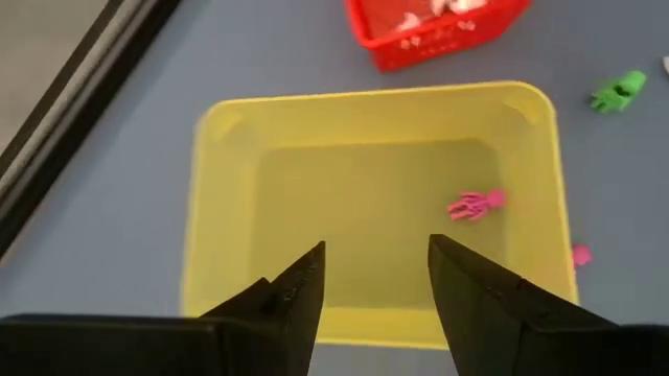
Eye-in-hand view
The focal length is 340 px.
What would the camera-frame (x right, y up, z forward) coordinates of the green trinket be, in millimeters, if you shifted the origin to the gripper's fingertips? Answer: 157, 78, 89
